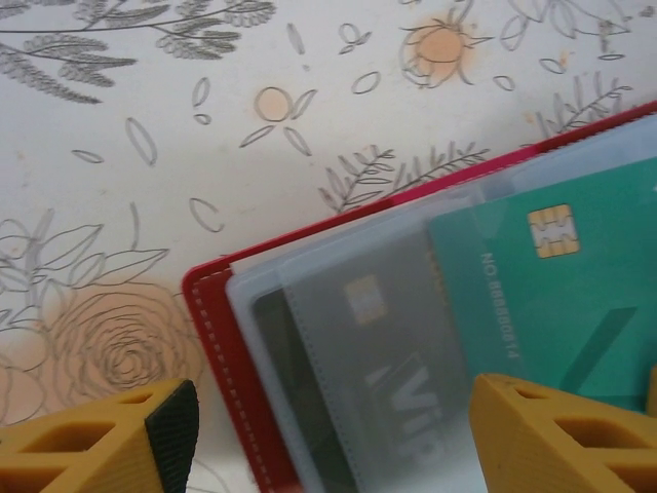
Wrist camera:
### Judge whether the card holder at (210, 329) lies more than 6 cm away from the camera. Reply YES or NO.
YES

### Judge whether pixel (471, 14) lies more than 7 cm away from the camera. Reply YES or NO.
YES

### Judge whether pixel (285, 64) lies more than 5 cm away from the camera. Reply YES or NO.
YES

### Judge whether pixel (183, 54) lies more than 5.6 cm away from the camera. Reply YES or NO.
YES

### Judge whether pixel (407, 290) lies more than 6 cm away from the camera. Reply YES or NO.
YES

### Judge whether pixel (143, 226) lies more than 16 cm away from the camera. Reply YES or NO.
NO

